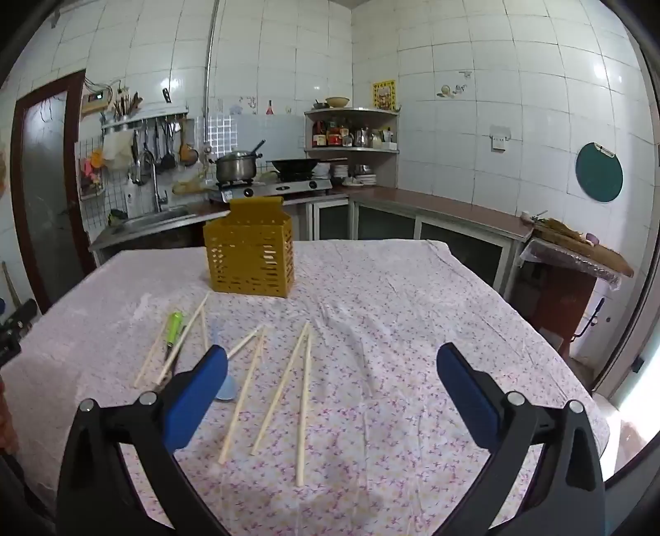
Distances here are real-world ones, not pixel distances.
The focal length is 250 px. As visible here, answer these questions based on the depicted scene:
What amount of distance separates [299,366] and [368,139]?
1.877 meters

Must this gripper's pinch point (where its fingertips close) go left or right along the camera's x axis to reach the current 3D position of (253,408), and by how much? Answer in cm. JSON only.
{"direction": "left", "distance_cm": 8.4}

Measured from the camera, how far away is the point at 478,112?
121.6 centimetres

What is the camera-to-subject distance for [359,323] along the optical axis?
1.250 ft

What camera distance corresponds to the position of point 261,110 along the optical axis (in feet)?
5.106

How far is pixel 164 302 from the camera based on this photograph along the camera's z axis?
410mm

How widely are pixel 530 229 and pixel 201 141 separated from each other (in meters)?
2.012

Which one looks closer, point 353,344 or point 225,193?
point 353,344

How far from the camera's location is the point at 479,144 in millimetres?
1308

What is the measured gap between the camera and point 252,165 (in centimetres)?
131.7

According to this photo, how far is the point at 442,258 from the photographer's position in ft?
1.992

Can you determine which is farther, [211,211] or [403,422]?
[211,211]

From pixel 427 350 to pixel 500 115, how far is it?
5.401 feet

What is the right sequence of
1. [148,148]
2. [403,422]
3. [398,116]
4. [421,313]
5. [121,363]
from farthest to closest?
[398,116], [148,148], [421,313], [121,363], [403,422]

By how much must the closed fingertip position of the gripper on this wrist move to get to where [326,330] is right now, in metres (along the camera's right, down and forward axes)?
(-0.007, 0.051, 0.238)

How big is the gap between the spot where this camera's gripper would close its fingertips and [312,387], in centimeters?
17.1

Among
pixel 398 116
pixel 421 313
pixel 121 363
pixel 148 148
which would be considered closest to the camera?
pixel 121 363

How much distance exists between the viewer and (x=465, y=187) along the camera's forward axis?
1500mm

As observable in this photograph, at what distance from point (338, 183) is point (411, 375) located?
1.952 m

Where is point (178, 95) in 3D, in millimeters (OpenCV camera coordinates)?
(-998, -1149, 1139)

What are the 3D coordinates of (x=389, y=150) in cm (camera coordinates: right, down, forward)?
(45.5, -94.0, 178.3)

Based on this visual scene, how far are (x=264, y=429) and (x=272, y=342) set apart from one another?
0.141 meters

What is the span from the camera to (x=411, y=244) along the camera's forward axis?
70.3 centimetres

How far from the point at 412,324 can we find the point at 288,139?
186.4 centimetres

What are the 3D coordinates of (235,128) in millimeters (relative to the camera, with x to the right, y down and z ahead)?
(-669, -1003, 1497)

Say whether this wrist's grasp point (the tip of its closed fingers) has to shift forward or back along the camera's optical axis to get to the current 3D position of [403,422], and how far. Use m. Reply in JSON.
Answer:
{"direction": "forward", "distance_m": 0.090}
